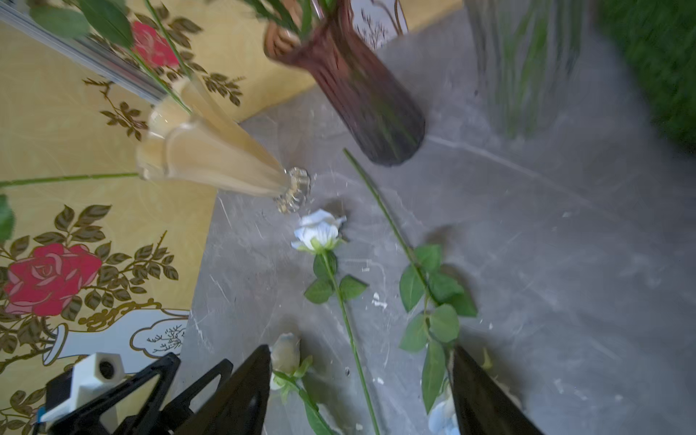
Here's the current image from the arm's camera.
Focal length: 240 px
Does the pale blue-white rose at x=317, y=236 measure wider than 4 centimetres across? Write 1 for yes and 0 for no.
1

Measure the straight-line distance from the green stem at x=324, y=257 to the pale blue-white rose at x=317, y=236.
Around 4.2 centimetres, point to point.

